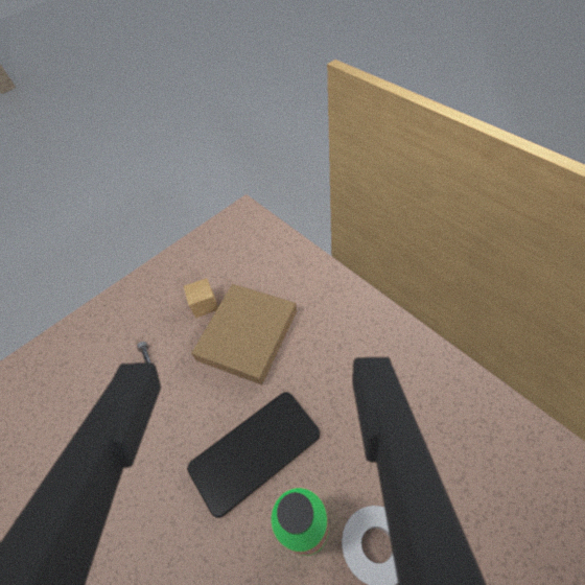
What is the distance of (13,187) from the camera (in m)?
2.174

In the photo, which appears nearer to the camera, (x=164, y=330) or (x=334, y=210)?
(x=164, y=330)

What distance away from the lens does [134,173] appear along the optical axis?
214.7cm

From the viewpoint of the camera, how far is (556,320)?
68.7 cm

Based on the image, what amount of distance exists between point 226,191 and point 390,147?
138.6 centimetres

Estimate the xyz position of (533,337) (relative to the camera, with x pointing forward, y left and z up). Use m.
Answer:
(0.753, -0.434, -0.082)

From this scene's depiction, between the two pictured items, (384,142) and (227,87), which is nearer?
(384,142)

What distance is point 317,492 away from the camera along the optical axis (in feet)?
1.518

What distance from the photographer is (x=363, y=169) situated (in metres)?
0.820

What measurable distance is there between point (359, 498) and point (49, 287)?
5.662 ft

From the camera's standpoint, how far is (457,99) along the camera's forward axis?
7.400 feet

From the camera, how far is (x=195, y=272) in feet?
2.157

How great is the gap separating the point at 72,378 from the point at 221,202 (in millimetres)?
1498

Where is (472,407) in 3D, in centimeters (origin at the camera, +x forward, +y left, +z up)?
(49.9, -21.5, -13.8)

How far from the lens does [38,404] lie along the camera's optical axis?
0.553 meters

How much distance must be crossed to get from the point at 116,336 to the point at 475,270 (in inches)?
24.19

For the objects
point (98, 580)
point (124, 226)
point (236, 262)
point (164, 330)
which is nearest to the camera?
point (98, 580)
